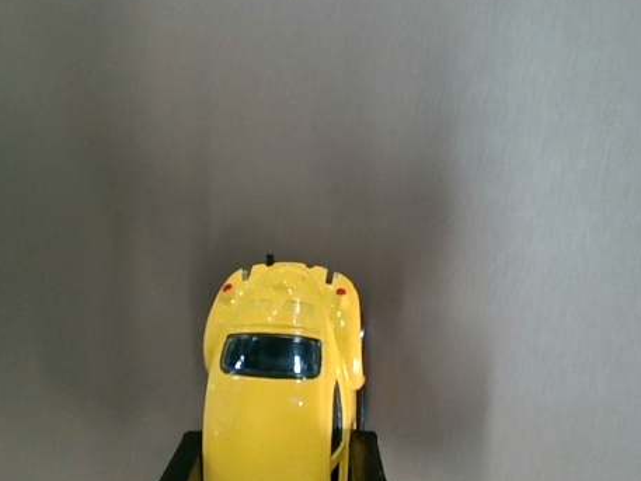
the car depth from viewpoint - 13.1 cm
